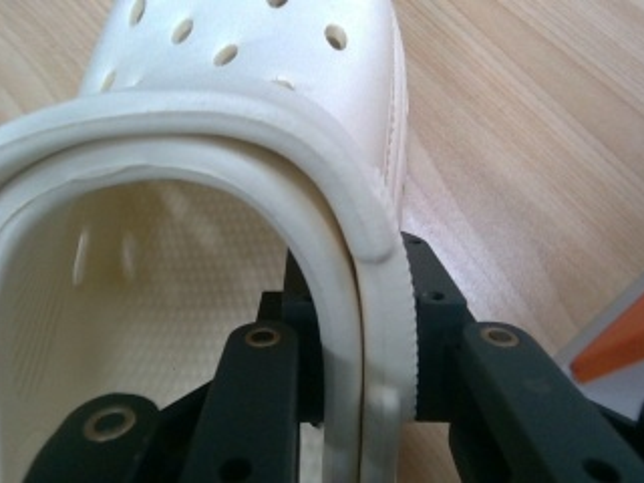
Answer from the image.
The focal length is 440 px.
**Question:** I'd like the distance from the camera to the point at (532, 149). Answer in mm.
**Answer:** Approx. 163 millimetres.

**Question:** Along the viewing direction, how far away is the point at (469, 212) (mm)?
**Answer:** Approx. 159 millimetres.

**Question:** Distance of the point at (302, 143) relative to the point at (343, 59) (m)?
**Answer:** Approx. 0.039 metres.

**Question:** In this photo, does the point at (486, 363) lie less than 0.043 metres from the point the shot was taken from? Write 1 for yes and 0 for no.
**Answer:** 0

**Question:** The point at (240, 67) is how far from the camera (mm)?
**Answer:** Approx. 88 millimetres.

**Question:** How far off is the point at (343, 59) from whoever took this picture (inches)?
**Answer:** Approx. 3.8 inches.

